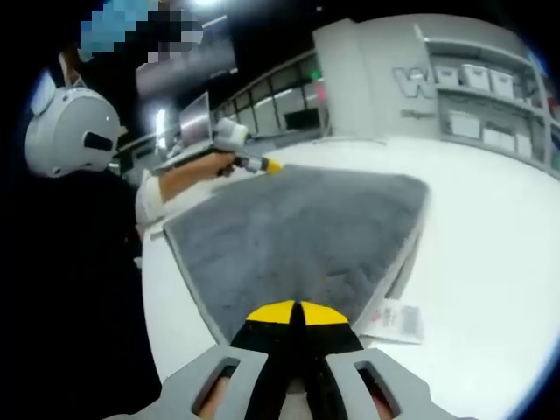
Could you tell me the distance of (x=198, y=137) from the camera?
751mm

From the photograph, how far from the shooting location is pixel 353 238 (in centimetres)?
16.6

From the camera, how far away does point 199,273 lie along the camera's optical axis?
0.161 m

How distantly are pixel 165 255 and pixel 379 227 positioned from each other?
27.9 centimetres

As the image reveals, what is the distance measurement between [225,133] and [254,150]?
2.269 metres

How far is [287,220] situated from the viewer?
21.8cm

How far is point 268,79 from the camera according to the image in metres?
3.749

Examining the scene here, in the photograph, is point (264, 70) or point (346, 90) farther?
point (264, 70)

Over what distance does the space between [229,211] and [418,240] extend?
26.1 centimetres

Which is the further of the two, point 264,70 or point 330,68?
point 264,70

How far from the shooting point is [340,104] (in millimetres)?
2345

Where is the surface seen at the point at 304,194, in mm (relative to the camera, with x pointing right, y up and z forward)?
(22, 34, 279)

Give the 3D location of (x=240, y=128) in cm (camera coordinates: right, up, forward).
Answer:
(-12.1, 21.3, 39.7)

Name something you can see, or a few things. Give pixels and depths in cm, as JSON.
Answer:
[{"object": "white label", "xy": [395, 322], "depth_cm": 9.3}, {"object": "towel", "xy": [297, 237], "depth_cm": 18.3}]

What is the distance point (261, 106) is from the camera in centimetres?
436.8

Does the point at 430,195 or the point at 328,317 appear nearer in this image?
the point at 328,317

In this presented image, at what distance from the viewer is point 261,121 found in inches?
182.31

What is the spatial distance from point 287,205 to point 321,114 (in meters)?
2.826
